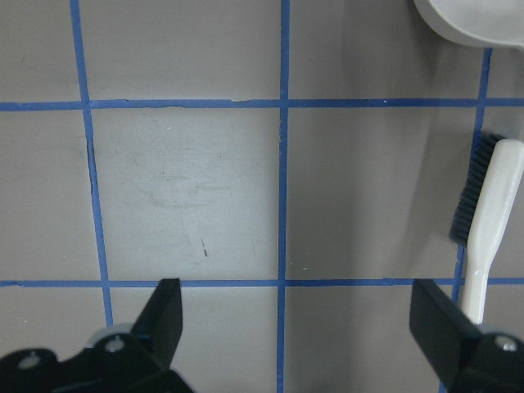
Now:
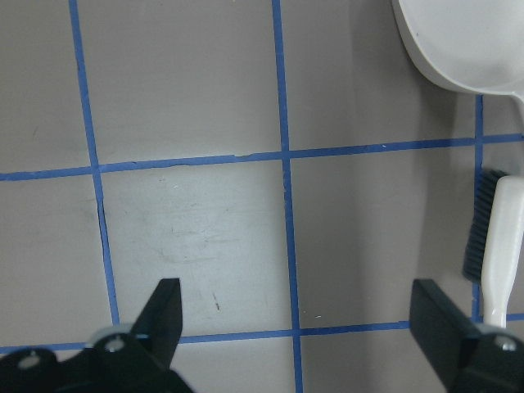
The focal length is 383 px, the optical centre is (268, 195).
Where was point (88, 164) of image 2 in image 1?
[78, 99]
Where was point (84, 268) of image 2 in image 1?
[72, 206]
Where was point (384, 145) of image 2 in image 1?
[385, 100]
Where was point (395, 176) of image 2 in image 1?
[393, 133]
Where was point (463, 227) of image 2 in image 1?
[455, 189]
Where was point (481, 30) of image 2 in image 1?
out of view
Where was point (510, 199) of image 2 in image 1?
[506, 162]
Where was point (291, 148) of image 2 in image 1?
[289, 97]
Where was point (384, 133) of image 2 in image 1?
[386, 88]
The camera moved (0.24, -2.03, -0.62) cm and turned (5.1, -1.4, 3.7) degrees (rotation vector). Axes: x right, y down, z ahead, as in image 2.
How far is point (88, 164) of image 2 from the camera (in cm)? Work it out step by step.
Match in image 1: (78, 99)
Lens distortion: small
Corrected for the turn = (78, 99) rotated by (-5.1, 1.4, -3.7) degrees = (88, 147)
Disparity in y = 147 − 164 = -17 px
Pixels from centre = 147 − 195 = -48 px
Depth = (focal length × move down − pixels from centre × move ahead) ÷ disparity = (383 × (-2.03) − (-48) × (-0.62)) ÷ (-17) = (-777.49 − 29.76) ÷ (-17) = -807.25 ÷ (-17) = 47.5 cm
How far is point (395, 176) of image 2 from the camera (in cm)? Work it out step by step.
Match in image 1: (393, 133)
Lens distortion: small
Corrected for the turn = (393, 133) rotated by (-5.1, 1.4, -3.7) degrees = (399, 159)
Disparity in y = 159 − 176 = -17 px
Pixels from centre = 159 − 195 = -36 px
Depth = (focal length × move down − pixels from centre × move ahead) ÷ disparity = (383 × (-2.03) − (-36) × (-0.62)) ÷ (-17) = (-777.49 − 22.32) ÷ (-17) = -799.81 ÷ (-17) = 47.0 cm
